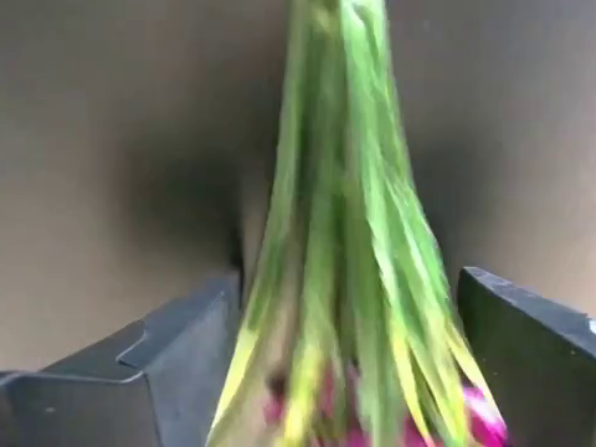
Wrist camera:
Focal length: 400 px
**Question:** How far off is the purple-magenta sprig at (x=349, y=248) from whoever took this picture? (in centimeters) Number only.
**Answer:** 10.0

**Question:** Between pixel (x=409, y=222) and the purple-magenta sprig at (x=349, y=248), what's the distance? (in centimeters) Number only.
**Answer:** 1.6

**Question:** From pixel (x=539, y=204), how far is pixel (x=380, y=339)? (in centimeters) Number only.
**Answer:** 6.0

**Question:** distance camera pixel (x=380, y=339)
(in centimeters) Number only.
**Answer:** 10.0

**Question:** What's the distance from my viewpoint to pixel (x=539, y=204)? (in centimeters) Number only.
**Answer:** 11.0

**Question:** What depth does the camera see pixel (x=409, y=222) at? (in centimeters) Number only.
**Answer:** 9.9

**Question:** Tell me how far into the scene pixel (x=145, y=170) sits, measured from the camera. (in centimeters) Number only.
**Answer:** 10.7

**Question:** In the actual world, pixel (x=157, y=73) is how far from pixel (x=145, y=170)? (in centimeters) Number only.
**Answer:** 2.5

